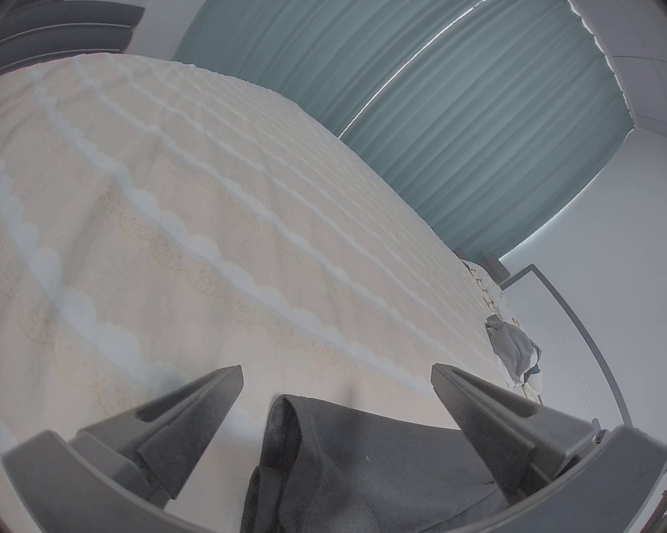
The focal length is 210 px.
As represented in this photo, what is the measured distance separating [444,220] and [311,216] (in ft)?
5.353

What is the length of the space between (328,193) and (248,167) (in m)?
0.147

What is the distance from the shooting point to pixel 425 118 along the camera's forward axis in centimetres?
116.6

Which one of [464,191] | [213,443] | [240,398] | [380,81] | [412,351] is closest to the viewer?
[213,443]

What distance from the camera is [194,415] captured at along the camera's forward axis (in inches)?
2.04

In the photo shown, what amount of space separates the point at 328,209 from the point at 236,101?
0.354 meters

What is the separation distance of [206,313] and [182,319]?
0.014 meters

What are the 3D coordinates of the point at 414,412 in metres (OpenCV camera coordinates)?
(0.074, 0.134, 0.158)

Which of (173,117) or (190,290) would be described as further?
(173,117)

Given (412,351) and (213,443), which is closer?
(213,443)

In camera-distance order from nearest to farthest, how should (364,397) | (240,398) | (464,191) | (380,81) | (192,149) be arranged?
(240,398) < (364,397) < (192,149) < (380,81) < (464,191)

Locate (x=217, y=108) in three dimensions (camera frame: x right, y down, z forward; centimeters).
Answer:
(-19.8, -27.1, 27.2)

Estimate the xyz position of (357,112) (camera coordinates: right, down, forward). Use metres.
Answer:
(0.165, -1.064, 1.230)

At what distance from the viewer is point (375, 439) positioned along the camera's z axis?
0.105 metres

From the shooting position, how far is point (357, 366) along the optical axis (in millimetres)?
151

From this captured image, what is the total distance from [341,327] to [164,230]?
147 mm

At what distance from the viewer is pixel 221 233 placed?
0.140 meters

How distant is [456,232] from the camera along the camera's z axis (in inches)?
62.34

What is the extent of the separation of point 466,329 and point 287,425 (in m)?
0.492

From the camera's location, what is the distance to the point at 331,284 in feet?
0.631

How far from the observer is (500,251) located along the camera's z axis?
158.8cm

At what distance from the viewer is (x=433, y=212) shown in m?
1.533

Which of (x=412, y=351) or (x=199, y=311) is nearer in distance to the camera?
(x=199, y=311)
